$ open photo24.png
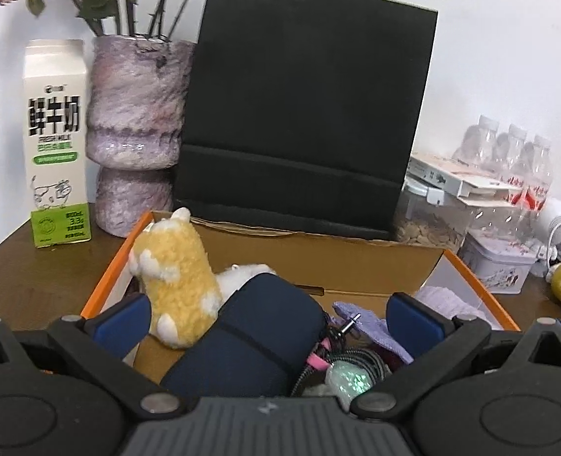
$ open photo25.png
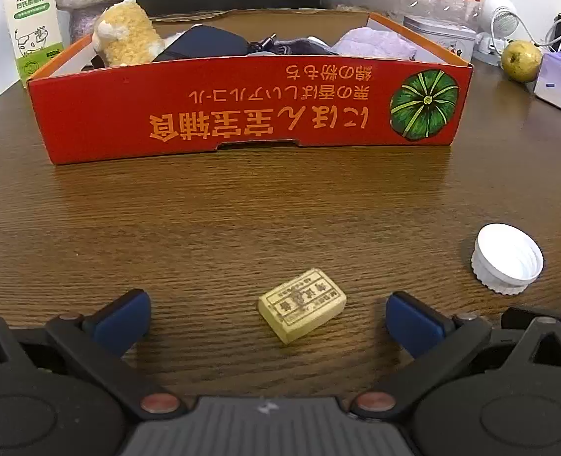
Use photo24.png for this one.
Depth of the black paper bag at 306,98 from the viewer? About 0.370m from the camera.
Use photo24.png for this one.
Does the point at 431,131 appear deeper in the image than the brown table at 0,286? Yes
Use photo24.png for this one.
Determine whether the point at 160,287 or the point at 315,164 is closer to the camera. It looks like the point at 160,287 is nearer.
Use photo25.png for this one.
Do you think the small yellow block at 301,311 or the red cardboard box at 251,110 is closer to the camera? The small yellow block.
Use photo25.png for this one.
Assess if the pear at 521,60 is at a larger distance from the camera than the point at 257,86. Yes
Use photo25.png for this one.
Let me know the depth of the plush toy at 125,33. Roughly 0.281m from the viewpoint.
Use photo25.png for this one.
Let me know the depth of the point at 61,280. 0.164m or so.
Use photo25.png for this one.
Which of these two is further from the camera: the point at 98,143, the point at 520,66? the point at 520,66
